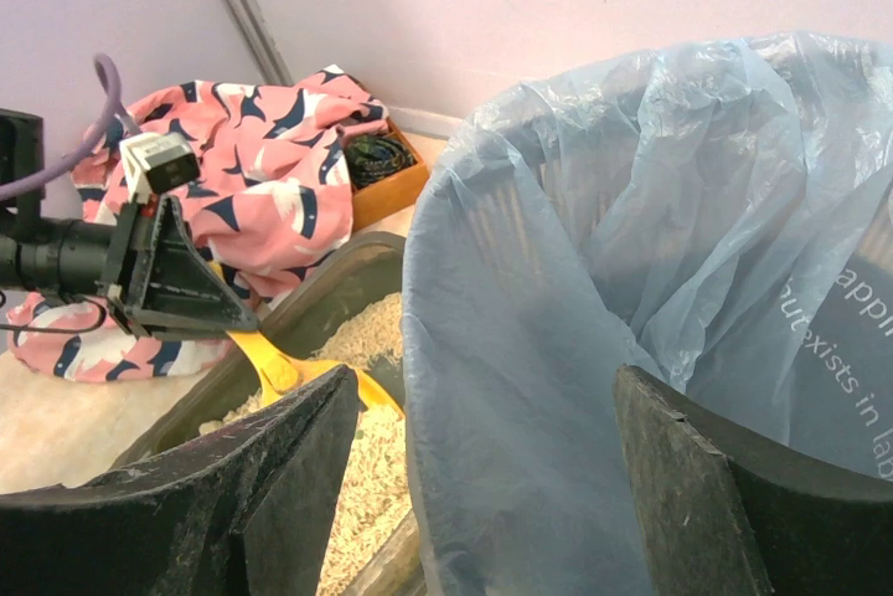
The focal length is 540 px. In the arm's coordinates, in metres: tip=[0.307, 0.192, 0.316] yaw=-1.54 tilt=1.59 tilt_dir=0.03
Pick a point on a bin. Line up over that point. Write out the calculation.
Bin: pixel (721, 186)
Going straight down, the gripper lands at: (503, 429)
Error right in the picture ≈ 0.095 m
Error up in the picture ≈ 0.106 m
Picture right, in the arm's axes = (cos(yaw), sin(yaw)) = (cos(-1.54), sin(-1.54)) = (0.031, -1.000)
Picture up, in the arm's axes = (-sin(yaw), cos(yaw)) = (1.000, 0.031)
Move = error right × picture right + error up × picture up = 0.095 × (0.031, -1.000) + 0.106 × (1.000, 0.031) = (0.109, -0.092) m
New position = tip + move = (0.307, 0.192) + (0.109, -0.092) = (0.416, 0.100) m
Distance to move = √(0.109² + (-0.092)²) = 0.143 m
Lined up to begin with (within 0.02 m)? 0.143 ≥ 0.02, so no
